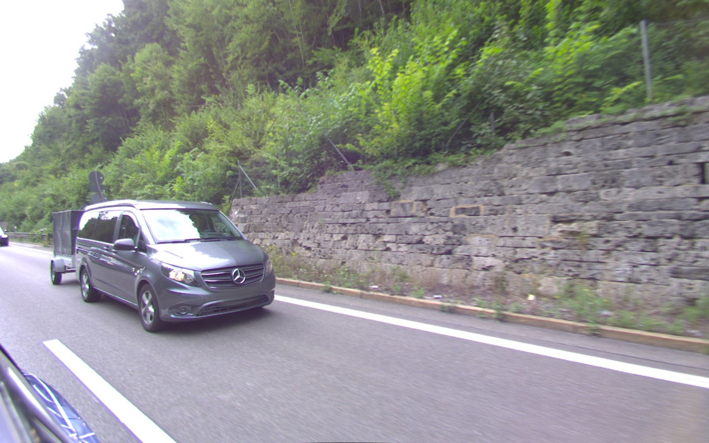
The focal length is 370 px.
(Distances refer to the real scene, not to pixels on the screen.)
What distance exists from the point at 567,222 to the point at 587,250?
21.4 inches

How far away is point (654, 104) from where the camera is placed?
18.8 ft

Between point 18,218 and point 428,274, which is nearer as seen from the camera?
point 428,274

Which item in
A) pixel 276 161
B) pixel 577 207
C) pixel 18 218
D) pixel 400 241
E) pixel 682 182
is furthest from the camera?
pixel 18 218

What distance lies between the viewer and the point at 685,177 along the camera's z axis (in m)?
5.16

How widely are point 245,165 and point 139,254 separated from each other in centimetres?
955

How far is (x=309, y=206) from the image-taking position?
1032 centimetres

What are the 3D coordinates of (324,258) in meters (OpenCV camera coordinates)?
(-0.61, 0.93, 9.27)

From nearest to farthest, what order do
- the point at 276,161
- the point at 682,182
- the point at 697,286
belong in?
the point at 697,286
the point at 682,182
the point at 276,161

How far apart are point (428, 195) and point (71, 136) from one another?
222 ft

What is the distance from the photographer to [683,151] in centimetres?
527

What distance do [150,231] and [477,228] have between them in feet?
23.3

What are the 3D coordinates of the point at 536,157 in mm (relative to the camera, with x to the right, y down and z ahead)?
(3362, -1096, 6616)

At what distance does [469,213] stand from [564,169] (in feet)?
5.81

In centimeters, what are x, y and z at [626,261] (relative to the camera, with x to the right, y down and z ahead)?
(402, 59, 534)

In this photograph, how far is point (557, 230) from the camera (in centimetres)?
608

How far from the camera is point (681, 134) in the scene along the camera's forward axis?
5.35m

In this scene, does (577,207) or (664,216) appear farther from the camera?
(577,207)

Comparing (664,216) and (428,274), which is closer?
(664,216)

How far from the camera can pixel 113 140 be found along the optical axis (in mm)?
60218

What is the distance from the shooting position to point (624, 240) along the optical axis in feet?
17.9

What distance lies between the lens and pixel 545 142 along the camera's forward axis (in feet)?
21.4

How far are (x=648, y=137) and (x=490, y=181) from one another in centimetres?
242
